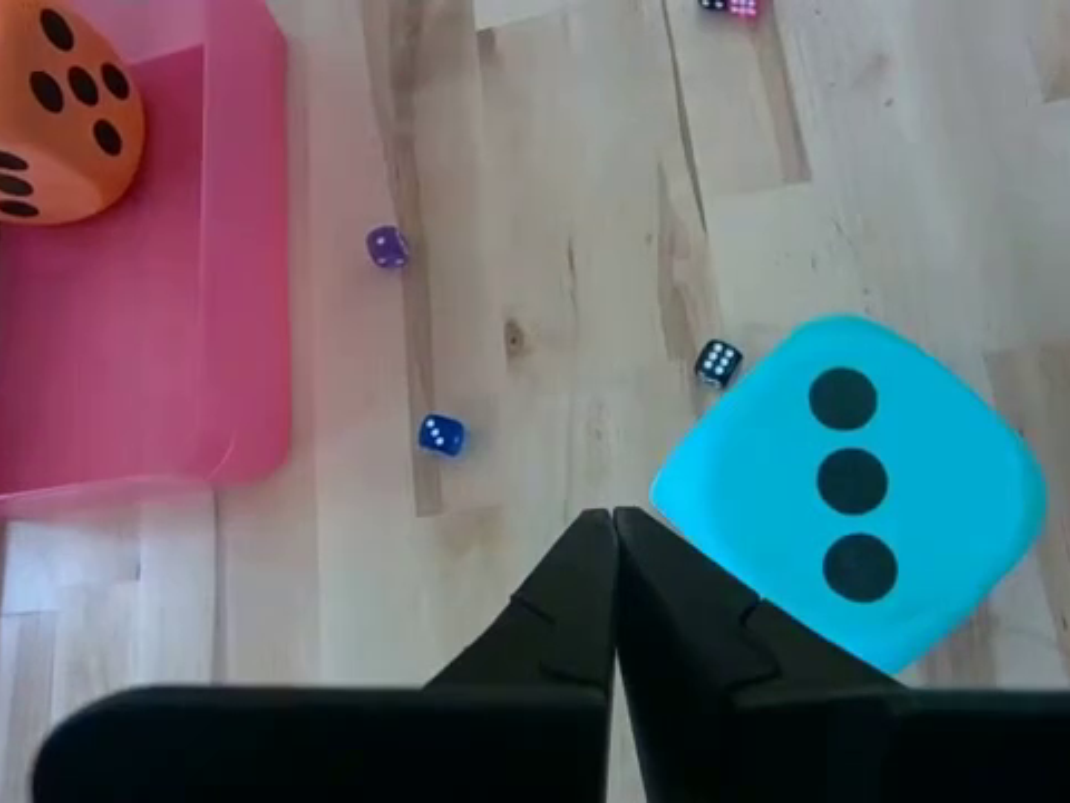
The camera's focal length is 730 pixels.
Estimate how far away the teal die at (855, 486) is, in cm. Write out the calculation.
Physical size ≈ 7.7 cm
Opposite edges: (740, 384), (982, 599)
Size in pixels = √((982 − 740)² + (599 − 384)²) = 324 px
Depth = focal length × physical size ÷ size in pixels = 730 × 7.7 ÷ 324 = 17.3 cm
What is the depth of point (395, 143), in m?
0.332
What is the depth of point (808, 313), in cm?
27.2
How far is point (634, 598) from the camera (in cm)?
8.6
